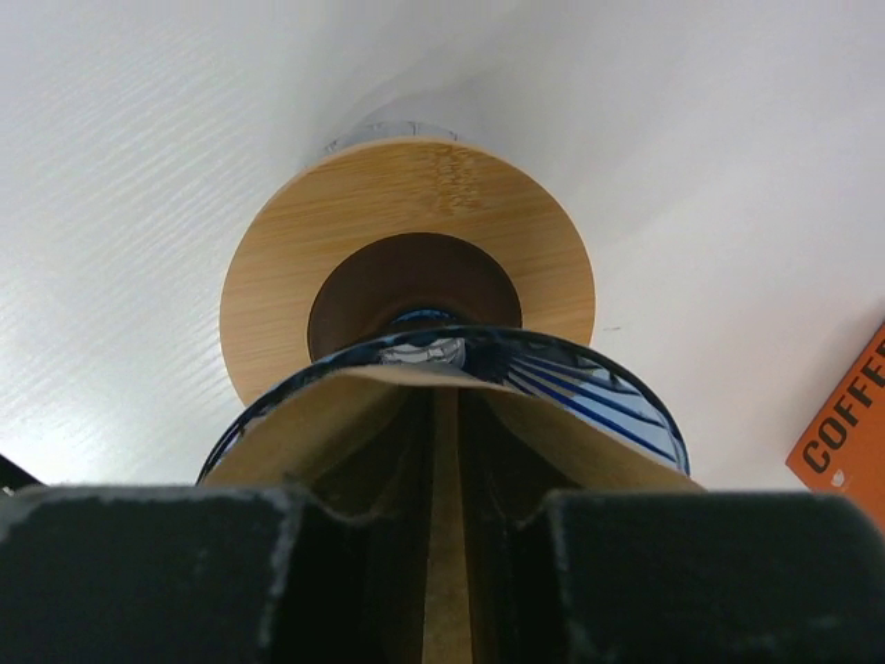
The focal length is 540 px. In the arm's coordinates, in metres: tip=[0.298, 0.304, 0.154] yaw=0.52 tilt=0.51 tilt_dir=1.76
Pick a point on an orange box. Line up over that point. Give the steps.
Orange box: pixel (837, 455)
Where the gripper would land: (399, 264)
Offset right in the picture: about 0.270 m
Offset up in the picture: about -0.132 m
Picture right, in the arm's axes = (cos(yaw), sin(yaw)) = (cos(0.52), sin(0.52)) = (0.868, 0.497)
Picture up, in the arm's axes = (-sin(yaw), cos(yaw)) = (-0.497, 0.868)
Move = offset right * picture right + offset up * picture up = 0.270 * (0.868, 0.497) + (-0.132) * (-0.497, 0.868) = (0.300, 0.020) m
Target = tip + move = (0.298, 0.304) + (0.300, 0.020) = (0.598, 0.324) m
Distance to move = sqrt(0.300^2 + 0.020^2) = 0.301 m
Lined up before moving (within 0.02 m)? 0.301 >= 0.02, so no
